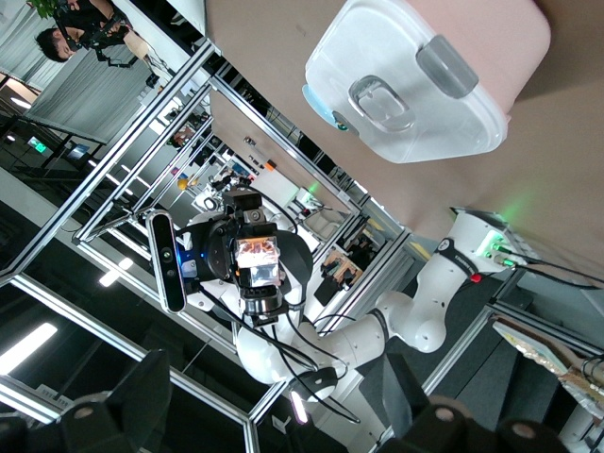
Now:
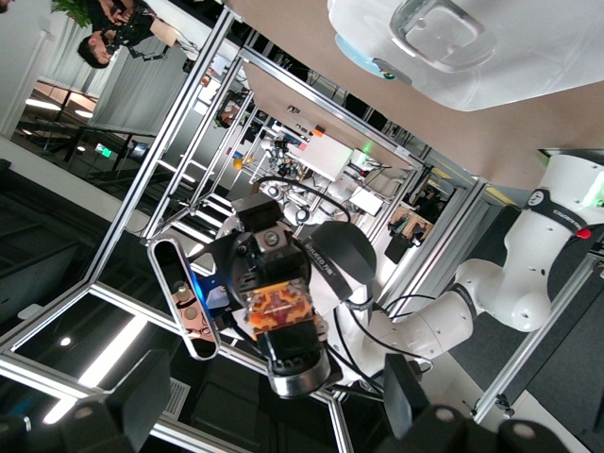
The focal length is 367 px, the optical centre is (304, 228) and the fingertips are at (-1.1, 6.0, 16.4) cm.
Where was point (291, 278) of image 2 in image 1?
[268, 237]
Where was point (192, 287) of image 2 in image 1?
[175, 254]
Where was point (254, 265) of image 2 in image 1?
[238, 233]
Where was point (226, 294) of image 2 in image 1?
[196, 268]
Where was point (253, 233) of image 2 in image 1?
[241, 211]
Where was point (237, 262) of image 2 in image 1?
[215, 240]
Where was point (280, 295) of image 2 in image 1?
[261, 246]
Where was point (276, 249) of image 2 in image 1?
[258, 222]
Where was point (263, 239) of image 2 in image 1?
[250, 215]
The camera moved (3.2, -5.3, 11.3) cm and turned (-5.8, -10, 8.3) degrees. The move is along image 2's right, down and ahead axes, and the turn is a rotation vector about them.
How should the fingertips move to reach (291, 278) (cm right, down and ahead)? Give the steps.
Same point in image 1: (268, 237)
Lens distortion: small
With the camera's turn undone = (268, 237) rotated by (5.8, 10, -8.3) degrees = (331, 200)
Shift in y = 200 - 278 = -78 px
Pixels from centre = 200 - 228 = -28 px
Depth = (focal length * move down - pixels from centre * move ahead) / shift = (367 * (-5.3) - (-28) * 11.3) / (-78) = (-1945.1 - (-316.4)) / (-78) = -1628.7 / (-78) = 20.9 cm
Right of the camera = (x - centre x) * depth / focal length = (291 - 304) * 20.9 / 367 = -0.7 cm
Down from the camera = (y - centre y) * depth / focal length = (278 - 228) * 20.9 / 367 = 2.8 cm
From the fingertips = (right, down, depth) - fingertips = (-0.7, 2.8, 20.9) - (-1.1, 6.0, 16.4) = (0.4, -3.2, 4.5) cm
Between the fingers? no
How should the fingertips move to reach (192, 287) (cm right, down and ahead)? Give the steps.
Same point in image 1: (175, 254)
Lens distortion: small
With the camera's turn undone = (175, 254) rotated by (5.8, 10, -8.3) degrees = (246, 229)
Shift in y = 229 - 287 = -58 px
Pixels from centre = 229 - 228 = 1 px
Depth = (focal length * move down - pixels from centre * move ahead) / shift = (367 * (-5.3) - 1 * 11.3) / (-58) = (-1945.1 - 11.3) / (-58) = -1956.4 / (-58) = 33.7 cm
Right of the camera = (x - centre x) * depth / focal length = (192 - 304) * 33.7 / 367 = -10.3 cm
Down from the camera = (y - centre y) * depth / focal length = (287 - 228) * 33.7 / 367 = 5.4 cm
From the fingertips = (right, down, depth) - fingertips = (-10.3, 5.4, 33.7) - (-1.1, 6.0, 16.4) = (-9.2, -0.6, 17.3) cm
Between the fingers? no
